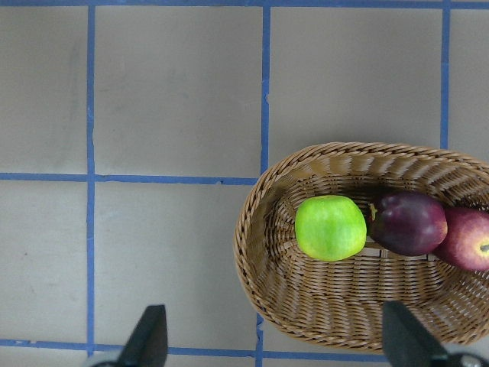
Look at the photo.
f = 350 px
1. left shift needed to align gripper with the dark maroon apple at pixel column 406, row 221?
no
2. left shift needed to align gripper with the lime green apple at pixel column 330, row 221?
no
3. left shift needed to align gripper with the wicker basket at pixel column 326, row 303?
no
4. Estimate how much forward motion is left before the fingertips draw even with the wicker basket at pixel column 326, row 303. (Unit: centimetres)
28.6
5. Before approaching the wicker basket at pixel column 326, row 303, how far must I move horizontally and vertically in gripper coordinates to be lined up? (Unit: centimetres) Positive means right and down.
(8.9, 12.6)
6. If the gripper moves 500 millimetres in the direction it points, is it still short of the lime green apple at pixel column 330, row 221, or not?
no
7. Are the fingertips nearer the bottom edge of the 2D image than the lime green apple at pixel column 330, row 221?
yes
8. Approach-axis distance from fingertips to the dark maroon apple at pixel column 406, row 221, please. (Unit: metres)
0.234
